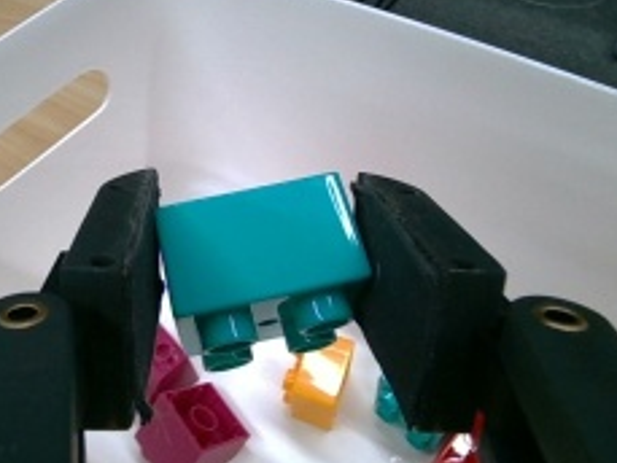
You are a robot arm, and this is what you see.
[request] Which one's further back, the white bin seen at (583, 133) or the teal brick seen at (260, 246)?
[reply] The more distant is the white bin.
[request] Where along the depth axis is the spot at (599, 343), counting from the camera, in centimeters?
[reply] That's 7.2cm.
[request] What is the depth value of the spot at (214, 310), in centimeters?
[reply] Roughly 8.9cm from the viewpoint.
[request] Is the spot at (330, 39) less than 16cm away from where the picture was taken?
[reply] no
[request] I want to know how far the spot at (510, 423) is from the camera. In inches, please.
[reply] Maybe 3.0in.
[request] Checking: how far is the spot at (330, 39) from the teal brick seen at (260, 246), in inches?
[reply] 6.4in
